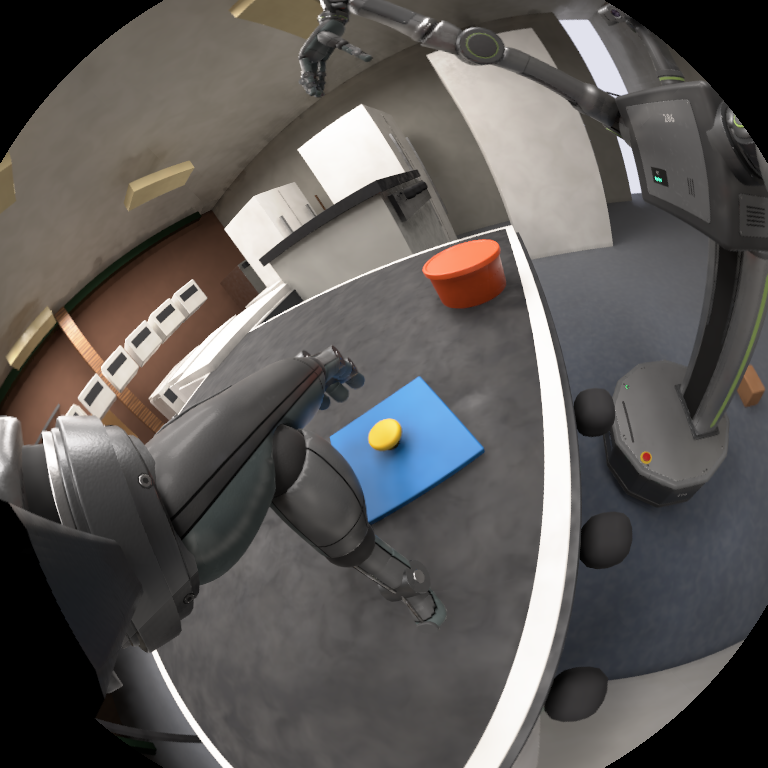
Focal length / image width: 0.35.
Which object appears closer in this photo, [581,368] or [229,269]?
[581,368]

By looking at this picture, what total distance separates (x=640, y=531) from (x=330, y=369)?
1224 mm

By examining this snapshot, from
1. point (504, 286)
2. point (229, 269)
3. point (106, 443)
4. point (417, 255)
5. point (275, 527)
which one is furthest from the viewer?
point (229, 269)

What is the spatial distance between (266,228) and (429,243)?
2598 millimetres

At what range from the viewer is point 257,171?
381.6cm

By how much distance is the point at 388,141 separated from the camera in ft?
6.494

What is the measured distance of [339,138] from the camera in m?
1.991

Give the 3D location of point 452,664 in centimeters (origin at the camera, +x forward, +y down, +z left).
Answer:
(10.2, 18.7, -4.6)

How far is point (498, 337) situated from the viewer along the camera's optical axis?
0.310 metres

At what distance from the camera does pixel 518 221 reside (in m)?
2.044

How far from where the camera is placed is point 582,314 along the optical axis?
4.776 feet

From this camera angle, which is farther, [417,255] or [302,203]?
[302,203]

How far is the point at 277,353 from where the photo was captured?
711 mm

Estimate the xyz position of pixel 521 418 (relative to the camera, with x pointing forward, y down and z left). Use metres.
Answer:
(0.220, 0.031, -0.125)

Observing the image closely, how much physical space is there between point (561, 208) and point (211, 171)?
5.318 metres

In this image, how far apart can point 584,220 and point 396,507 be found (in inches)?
117.77

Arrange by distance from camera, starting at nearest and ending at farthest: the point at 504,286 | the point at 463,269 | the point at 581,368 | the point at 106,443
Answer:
the point at 106,443 → the point at 463,269 → the point at 504,286 → the point at 581,368

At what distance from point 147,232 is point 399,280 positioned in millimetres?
5697

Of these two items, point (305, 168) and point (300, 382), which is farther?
point (305, 168)

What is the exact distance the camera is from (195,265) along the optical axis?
14.723 feet

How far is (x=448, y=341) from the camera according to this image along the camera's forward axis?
1.168 ft

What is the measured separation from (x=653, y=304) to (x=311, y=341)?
2173mm

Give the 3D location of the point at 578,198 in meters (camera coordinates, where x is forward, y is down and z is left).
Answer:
(1.601, -1.748, -1.833)
